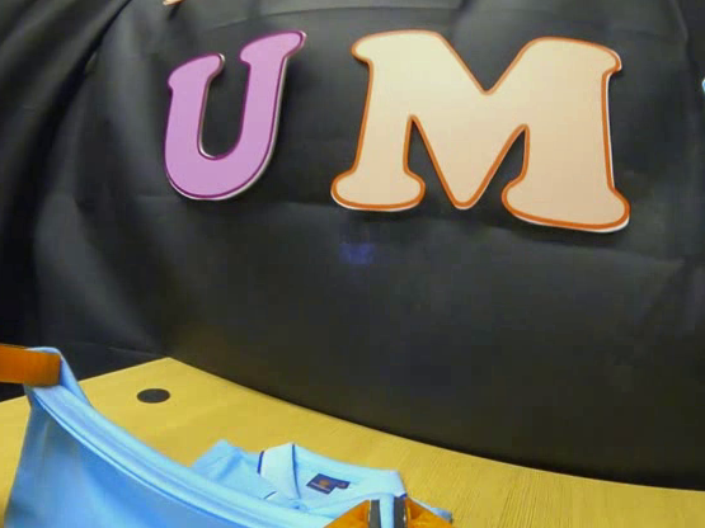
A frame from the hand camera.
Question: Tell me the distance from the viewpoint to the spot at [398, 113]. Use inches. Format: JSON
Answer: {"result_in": 19.4}

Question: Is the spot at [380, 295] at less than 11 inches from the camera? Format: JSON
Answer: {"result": false}

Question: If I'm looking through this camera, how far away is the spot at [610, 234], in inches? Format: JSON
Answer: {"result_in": 15.3}

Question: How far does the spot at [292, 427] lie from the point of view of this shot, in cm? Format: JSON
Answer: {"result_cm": 53.1}

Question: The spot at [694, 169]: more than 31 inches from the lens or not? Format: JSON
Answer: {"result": false}

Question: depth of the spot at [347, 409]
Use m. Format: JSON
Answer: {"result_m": 0.548}

